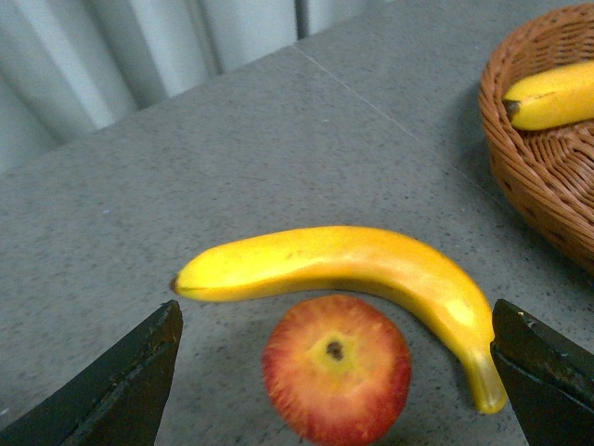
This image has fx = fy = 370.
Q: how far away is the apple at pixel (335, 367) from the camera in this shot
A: Approximately 15.0 centimetres
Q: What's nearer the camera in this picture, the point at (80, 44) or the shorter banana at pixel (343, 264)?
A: The shorter banana at pixel (343, 264)
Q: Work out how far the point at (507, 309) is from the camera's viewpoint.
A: Approximately 9.2 centimetres
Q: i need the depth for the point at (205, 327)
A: Approximately 22.8 centimetres
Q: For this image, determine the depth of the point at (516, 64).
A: Approximately 26.4 centimetres
